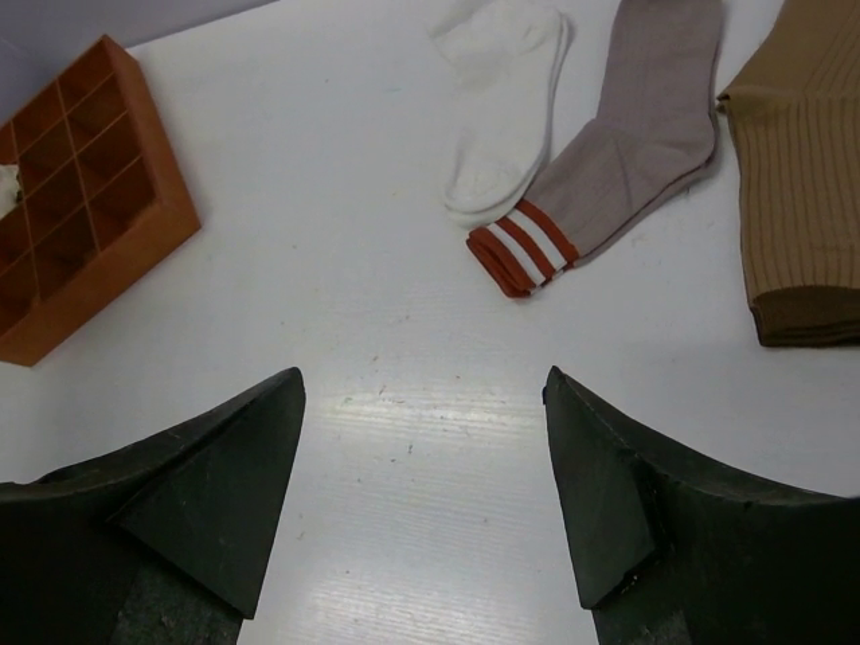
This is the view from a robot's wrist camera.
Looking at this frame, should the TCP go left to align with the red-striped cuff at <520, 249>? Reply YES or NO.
NO.
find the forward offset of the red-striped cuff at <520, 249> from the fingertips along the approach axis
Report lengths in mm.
211 mm in the pointing direction.
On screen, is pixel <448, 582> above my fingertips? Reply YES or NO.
NO.
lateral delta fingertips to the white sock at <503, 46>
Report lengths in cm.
From here, 5.8 cm right.
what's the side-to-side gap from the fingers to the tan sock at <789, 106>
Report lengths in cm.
From here, 23.7 cm right.
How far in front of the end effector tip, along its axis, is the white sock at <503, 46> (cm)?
41.2 cm from the fingertips.
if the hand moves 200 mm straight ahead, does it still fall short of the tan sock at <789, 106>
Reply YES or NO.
YES.
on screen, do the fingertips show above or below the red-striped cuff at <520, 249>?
The fingertips appear below the red-striped cuff at <520, 249> in the photo.
